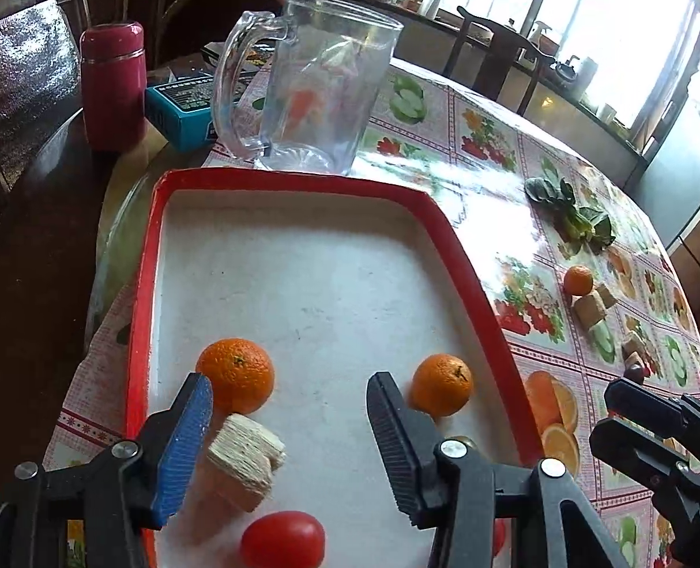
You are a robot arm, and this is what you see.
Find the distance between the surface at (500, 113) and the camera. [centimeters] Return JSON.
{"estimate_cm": 47.0}

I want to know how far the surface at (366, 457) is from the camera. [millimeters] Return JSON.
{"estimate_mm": 167}

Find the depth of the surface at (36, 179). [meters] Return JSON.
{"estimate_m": 0.240}

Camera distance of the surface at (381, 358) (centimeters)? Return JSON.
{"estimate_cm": 20.7}

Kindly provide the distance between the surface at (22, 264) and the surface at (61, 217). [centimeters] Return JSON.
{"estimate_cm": 5.8}

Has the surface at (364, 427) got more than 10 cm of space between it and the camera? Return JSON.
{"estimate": true}

